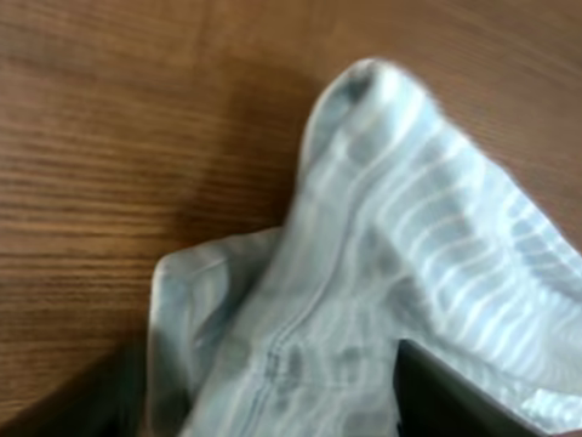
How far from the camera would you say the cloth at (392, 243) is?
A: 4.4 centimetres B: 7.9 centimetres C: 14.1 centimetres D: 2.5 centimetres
C
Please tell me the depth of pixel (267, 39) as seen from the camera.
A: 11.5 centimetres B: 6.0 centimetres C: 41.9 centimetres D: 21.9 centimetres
A
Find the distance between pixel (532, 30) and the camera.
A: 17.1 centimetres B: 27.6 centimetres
A
